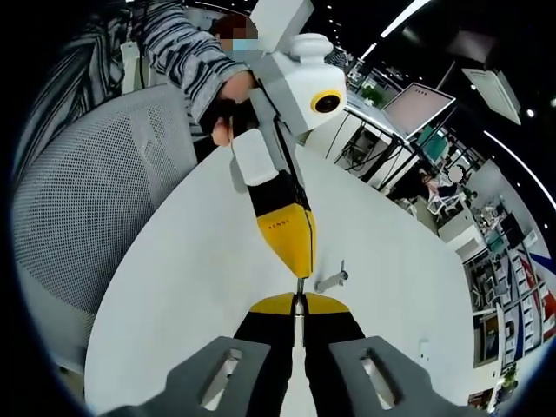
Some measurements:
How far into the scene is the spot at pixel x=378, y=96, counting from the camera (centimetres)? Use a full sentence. Measured from the camera, the spot at pixel x=378, y=96 is 310 centimetres away.
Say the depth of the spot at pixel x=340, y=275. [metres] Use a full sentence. From where the picture was taken, the spot at pixel x=340, y=275 is about 0.22 metres away.
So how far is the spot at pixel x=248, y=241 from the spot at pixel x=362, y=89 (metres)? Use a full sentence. The actual distance between the spot at pixel x=248, y=241 and the spot at pixel x=362, y=89 is close to 4.25 metres.
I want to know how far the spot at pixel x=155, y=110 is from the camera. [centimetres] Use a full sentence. The z-distance from the camera to the spot at pixel x=155, y=110 is 19 centimetres.
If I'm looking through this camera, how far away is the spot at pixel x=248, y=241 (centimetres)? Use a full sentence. Measured from the camera, the spot at pixel x=248, y=241 is 26 centimetres away.
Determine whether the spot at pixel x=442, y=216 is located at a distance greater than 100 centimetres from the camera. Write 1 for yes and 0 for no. 1
